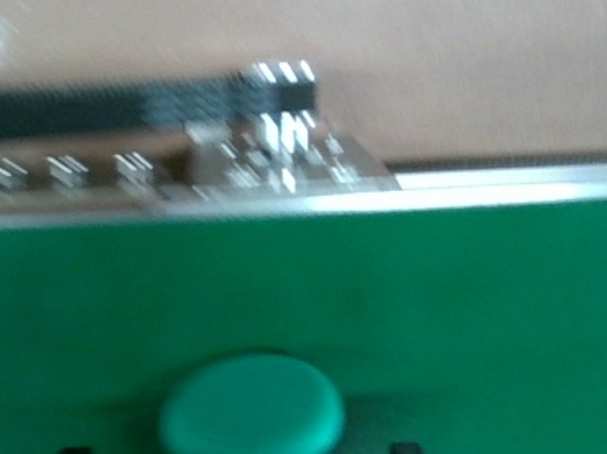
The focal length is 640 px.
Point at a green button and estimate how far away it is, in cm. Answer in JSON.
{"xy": [254, 418], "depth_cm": 15.1}
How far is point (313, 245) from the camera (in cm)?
14.9
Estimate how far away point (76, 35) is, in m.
0.192
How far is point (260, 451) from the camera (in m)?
0.147
